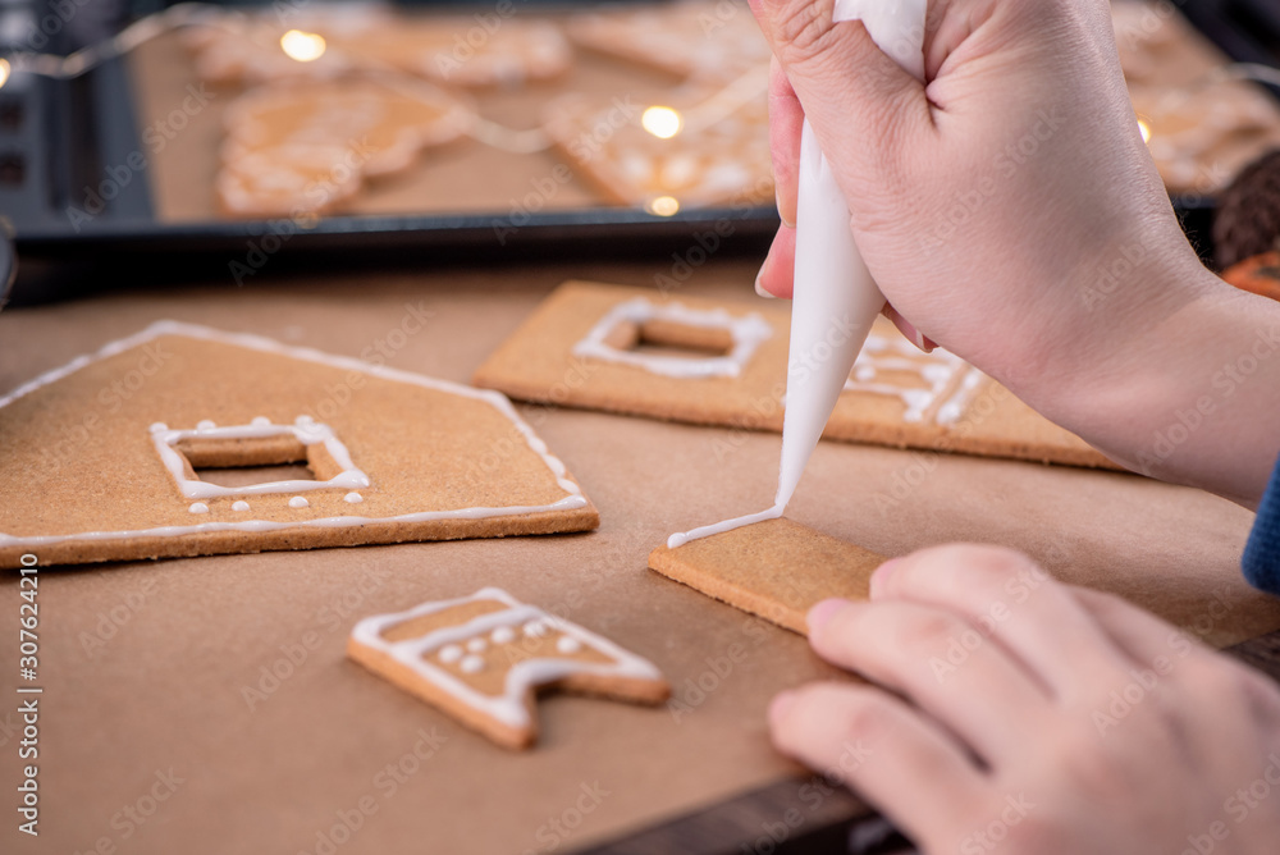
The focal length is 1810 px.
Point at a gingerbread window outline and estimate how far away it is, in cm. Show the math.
Pixel: (259, 431)
Edge pixels: (156, 449), (366, 475)
Apparent span = √((366 − 156)² + (475 − 449)²) = 212 px
Actual span ≈ 4.7 cm
Depth = focal length × actual span ÷ apparent span = 1810 × 4.7 ÷ 212 = 40.1 cm
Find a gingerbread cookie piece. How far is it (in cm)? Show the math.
Pixel: (755, 370)
Edge pixels: (515, 334), (1109, 462)
Apparent span = √((1109 − 515)² + (462 − 334)²) = 608 px
Actual span ≈ 15.6 cm
Depth = focal length × actual span ÷ apparent span = 1810 × 15.6 ÷ 608 = 46.4 cm
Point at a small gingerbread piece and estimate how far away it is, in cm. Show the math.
Pixel: (498, 662)
Edge pixels: (347, 644), (670, 687)
Apparent span = √((670 − 347)² + (687 − 644)²) = 326 px
Actual span ≈ 5.9 cm
Depth = focal length × actual span ÷ apparent span = 1810 × 5.9 ÷ 326 = 32.8 cm
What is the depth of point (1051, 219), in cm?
35.4
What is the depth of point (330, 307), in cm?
51.9
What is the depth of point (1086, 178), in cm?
35.6
